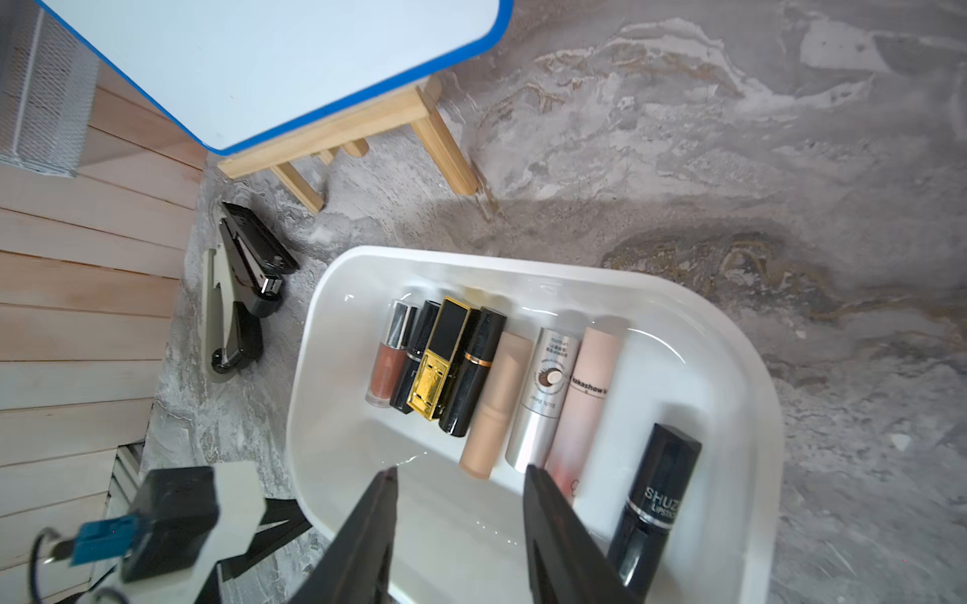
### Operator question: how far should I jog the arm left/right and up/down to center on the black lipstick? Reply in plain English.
Slide 8.5cm right and 5.6cm down.

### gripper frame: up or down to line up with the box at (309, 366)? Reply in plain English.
The gripper should go down.

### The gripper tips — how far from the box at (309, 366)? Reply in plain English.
approx 17.3cm

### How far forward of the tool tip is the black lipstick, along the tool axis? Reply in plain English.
3.7cm or so.

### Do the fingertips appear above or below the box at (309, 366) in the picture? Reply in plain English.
In the picture, the fingertips are below the box at (309, 366).

